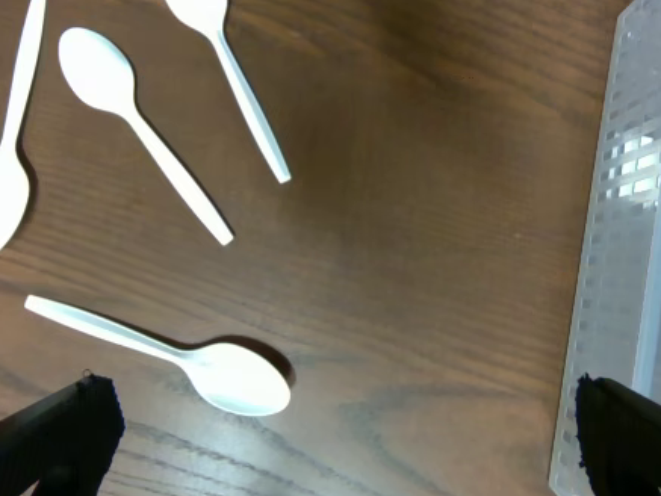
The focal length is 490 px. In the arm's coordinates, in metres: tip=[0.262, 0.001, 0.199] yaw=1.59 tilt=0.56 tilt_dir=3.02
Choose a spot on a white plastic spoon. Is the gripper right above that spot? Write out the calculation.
White plastic spoon: at (94, 64)
Going straight down, the gripper lands at: (311, 317)
Error right in the picture ~ -0.136 m
Error up in the picture ~ 0.155 m
Picture right, in the arm's axes = (cos(yaw), sin(yaw)) = (cos(1.59), sin(1.59)) = (-0.019, 1.000)
Picture up, in the arm's axes = (-sin(yaw), cos(yaw)) = (-1.000, -0.019)
Move = error right * picture right + error up * picture up = -0.136 * (-0.019, 1.000) + 0.155 * (-1.000, -0.019) = (-0.152, -0.139) m
Target = tip + move = (0.262, 0.001) + (-0.152, -0.139) = (0.110, -0.138) m
Length of the move = sqrt((-0.152)**2 + (-0.139)**2) = 0.206 m
Lined up (within 0.02 m)? 0.206 >= 0.02, so no
